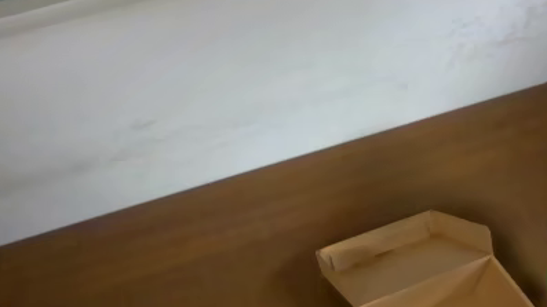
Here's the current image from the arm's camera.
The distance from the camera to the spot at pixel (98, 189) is 0.764 m.
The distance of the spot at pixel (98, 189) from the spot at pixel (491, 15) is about 0.723 m.
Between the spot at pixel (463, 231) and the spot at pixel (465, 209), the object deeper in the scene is the spot at pixel (465, 209).
